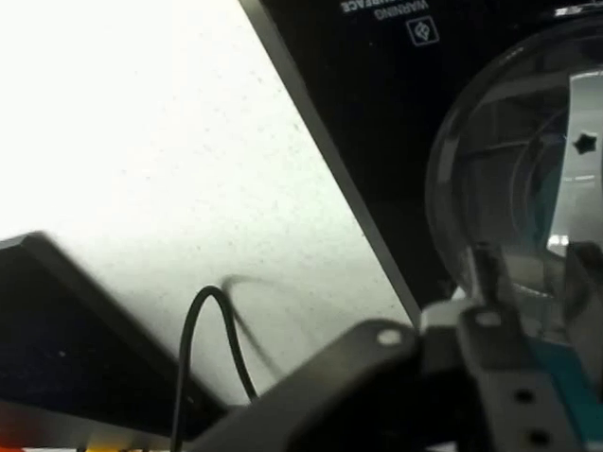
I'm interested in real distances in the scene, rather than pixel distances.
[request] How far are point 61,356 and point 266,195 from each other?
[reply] 0.303 m
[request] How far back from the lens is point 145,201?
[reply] 0.417 m
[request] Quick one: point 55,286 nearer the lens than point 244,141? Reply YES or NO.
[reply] NO
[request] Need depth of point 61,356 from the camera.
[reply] 0.590 m
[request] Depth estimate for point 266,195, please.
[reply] 0.369 m
